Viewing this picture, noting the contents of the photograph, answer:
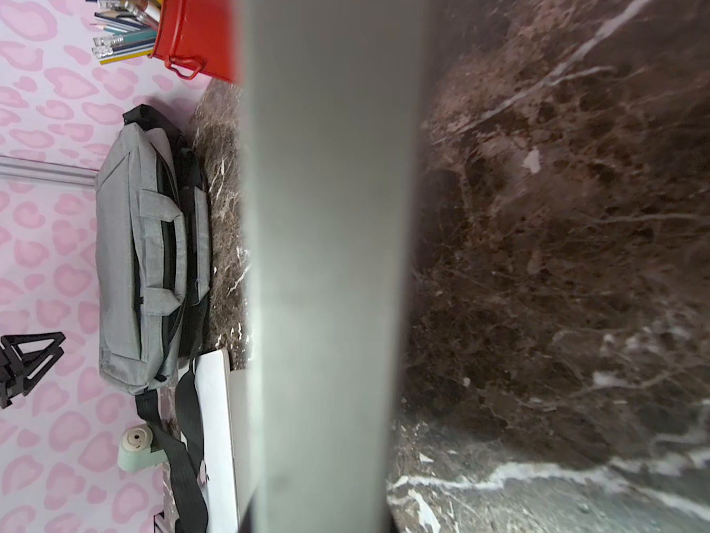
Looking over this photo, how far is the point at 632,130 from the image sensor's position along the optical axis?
0.167 metres

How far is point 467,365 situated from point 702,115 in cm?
14.5

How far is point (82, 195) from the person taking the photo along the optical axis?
2.539 feet

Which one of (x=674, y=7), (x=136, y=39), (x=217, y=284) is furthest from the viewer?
(x=217, y=284)

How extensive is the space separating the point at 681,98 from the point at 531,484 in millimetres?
175

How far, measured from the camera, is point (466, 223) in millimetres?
222

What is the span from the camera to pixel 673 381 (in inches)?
6.25

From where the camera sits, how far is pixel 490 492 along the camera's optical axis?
0.211m

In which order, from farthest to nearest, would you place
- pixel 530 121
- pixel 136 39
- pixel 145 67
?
pixel 145 67 → pixel 136 39 → pixel 530 121

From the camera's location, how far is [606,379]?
0.571ft

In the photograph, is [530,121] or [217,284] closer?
[530,121]

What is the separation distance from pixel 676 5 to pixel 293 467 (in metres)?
0.213

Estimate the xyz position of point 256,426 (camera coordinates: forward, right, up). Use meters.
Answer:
(0.059, -0.017, -0.025)

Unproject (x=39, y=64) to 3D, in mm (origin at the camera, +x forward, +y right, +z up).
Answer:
(489, -499, 297)

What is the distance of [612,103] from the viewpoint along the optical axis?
0.172 meters

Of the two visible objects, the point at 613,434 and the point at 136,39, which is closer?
the point at 613,434

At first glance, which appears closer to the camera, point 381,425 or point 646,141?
point 381,425

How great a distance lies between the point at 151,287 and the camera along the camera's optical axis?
0.493 m

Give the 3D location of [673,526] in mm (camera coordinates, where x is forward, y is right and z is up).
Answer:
(159, 123, -95)

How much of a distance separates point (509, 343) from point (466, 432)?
58mm

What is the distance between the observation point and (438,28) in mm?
235

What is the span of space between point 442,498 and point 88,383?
81.1 centimetres

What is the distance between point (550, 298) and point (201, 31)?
1.352 feet
